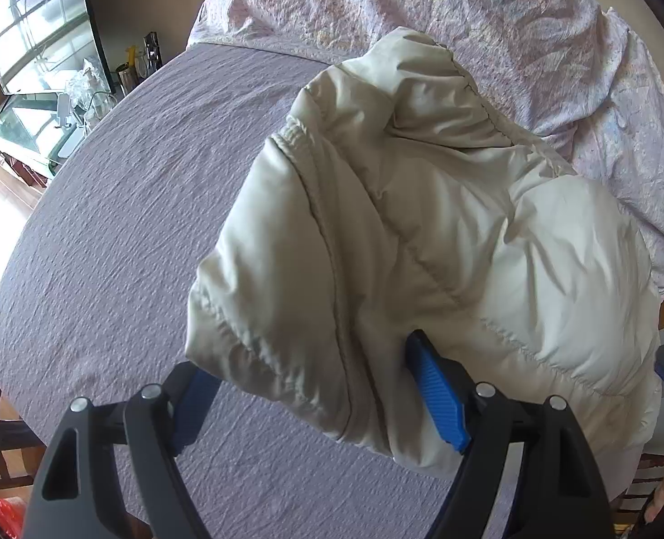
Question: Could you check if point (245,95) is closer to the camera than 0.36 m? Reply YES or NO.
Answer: YES.

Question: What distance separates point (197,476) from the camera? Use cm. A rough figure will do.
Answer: 12 cm.

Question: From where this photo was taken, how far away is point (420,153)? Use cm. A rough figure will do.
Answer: 17 cm.

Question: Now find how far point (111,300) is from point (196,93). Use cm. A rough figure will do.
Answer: 21 cm.

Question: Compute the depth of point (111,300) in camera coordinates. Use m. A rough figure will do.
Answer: 0.14 m.

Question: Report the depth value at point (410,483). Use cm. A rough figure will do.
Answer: 14 cm.

